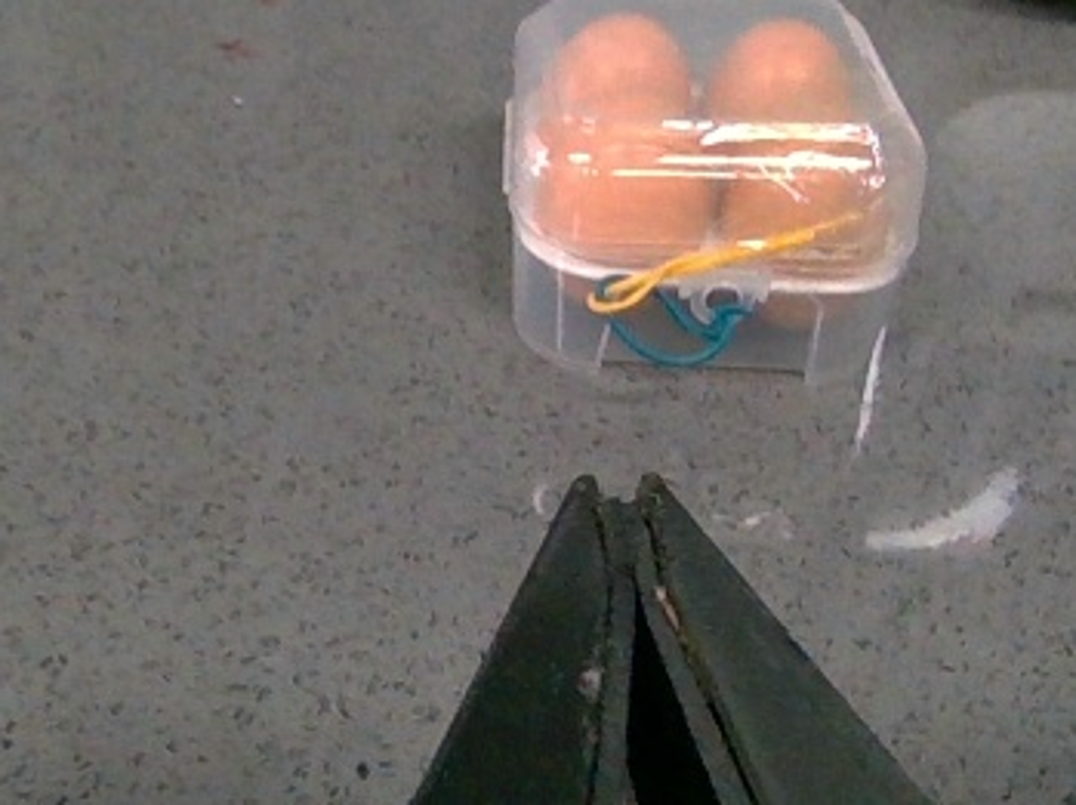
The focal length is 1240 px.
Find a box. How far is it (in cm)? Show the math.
Position in the image: (713, 149)
Endpoints: (506, 170), (919, 192)
Span in pixels = √((919 - 506)² + (192 - 170)²) = 414 px
Actual span ≈ 10.1 cm
Distance = focal length × actual span / span in pixels = 1240 × 10.1 / 414 = 30.3 cm
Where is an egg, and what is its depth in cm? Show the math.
Position in the image: (624, 66)
Endpoints: (550, 64), (685, 64)
Span in pixels = 685 - 550 = 135 px
Actual span ≈ 3.7 cm
Distance = focal length × actual span / span in pixels = 1240 × 3.7 / 135 = 34.0 cm
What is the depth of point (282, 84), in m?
0.432
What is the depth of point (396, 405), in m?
0.298
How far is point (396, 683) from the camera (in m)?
0.233
